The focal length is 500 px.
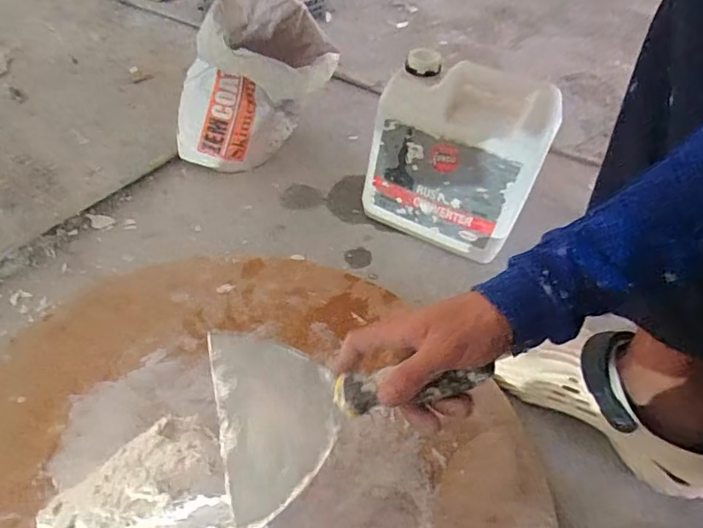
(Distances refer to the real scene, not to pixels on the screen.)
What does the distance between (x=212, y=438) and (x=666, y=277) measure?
380 millimetres

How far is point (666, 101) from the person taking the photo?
0.465 meters

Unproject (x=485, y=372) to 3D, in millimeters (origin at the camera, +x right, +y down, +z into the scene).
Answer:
(89, 74, 347)

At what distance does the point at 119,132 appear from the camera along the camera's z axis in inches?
33.52

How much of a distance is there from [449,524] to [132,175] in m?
0.651

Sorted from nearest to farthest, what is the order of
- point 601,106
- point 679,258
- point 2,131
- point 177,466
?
point 679,258
point 177,466
point 2,131
point 601,106

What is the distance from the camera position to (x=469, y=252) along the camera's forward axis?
2.345ft

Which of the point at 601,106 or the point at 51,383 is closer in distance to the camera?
the point at 51,383

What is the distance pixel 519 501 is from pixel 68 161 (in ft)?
2.547

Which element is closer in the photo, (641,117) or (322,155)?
(641,117)

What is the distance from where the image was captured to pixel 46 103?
0.879 m

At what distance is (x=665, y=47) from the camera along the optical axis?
0.459 meters

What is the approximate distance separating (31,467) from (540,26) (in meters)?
1.475

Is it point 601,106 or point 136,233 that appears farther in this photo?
point 601,106

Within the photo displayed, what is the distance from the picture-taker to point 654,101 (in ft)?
1.539

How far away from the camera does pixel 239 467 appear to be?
335 millimetres

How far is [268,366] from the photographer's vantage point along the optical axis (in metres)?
0.374

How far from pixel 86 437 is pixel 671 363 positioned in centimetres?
56.3

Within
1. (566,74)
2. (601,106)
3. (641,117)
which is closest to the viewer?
(641,117)

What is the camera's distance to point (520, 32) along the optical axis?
1.361 meters

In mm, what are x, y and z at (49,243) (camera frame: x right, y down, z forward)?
(-414, -28, 649)

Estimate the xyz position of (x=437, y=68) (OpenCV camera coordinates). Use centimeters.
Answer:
(9.9, -23.2, 64.6)

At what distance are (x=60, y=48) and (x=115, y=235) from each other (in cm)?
60.0
